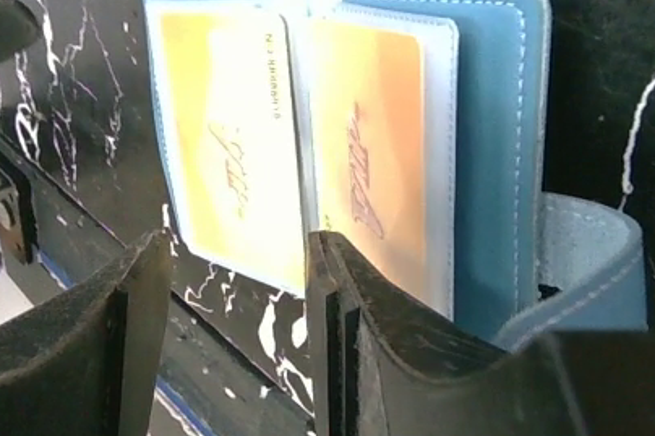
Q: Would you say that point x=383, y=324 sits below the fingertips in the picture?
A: yes
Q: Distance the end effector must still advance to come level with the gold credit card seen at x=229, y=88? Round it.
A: 6cm
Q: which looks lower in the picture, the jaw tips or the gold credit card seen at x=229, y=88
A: the jaw tips
